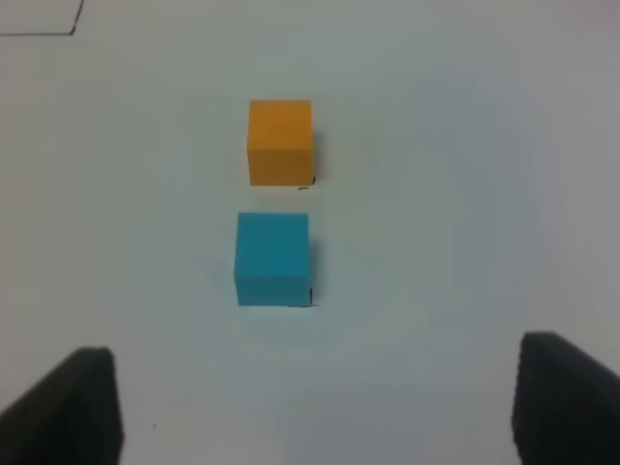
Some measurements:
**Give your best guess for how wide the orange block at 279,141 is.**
4.1 centimeters.

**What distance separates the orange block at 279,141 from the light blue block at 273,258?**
8.3 centimeters.

